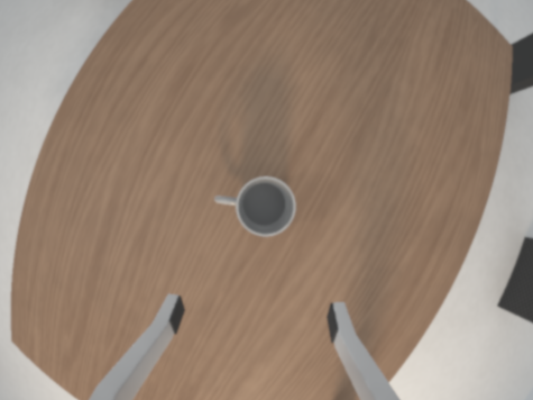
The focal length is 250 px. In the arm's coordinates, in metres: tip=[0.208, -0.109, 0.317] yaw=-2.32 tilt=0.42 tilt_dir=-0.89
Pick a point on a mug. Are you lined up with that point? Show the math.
Mug: pixel (263, 206)
Where the gripper would land: (256, 236)
Gap right in the picture ≈ 0.010 m
Gap up in the picture ≈ 0.053 m
Picture right, in the arm's axes = (cos(yaw), sin(yaw)) = (cos(-2.32), sin(-2.32)) = (-0.681, -0.732)
Picture up, in the arm's axes = (-sin(yaw), cos(yaw)) = (0.732, -0.681)
Move = gap right × picture right + gap up × picture up = 0.010 × (-0.681, -0.732) + 0.053 × (0.732, -0.681) = (0.032, -0.043) m
Goal = tip + move = (0.208, -0.109) + (0.032, -0.043) = (0.240, -0.152) m
Length of the move = √(0.032² + (-0.043)²) = 0.054 m
Lined up (within 0.02 m)? 0.054 ≥ 0.02, so no
